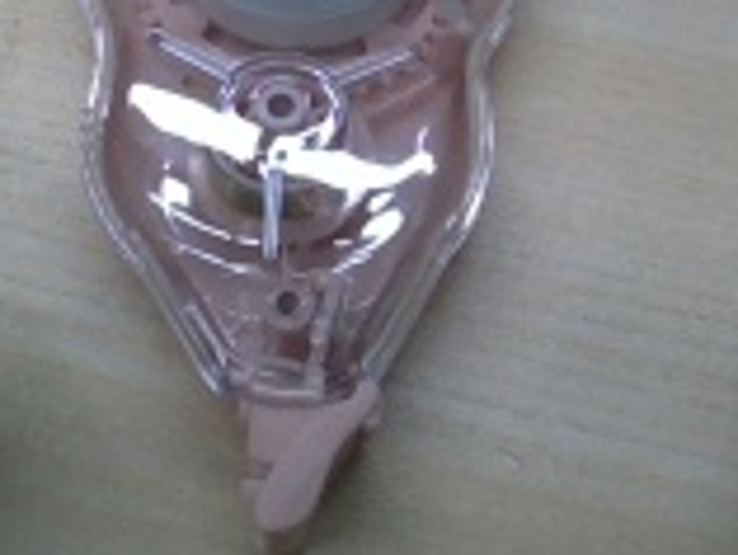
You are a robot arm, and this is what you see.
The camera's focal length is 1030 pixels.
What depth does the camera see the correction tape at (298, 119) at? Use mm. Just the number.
104

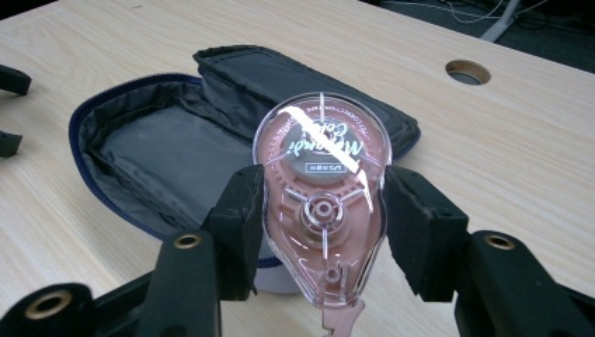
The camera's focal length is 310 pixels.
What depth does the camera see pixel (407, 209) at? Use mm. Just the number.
79

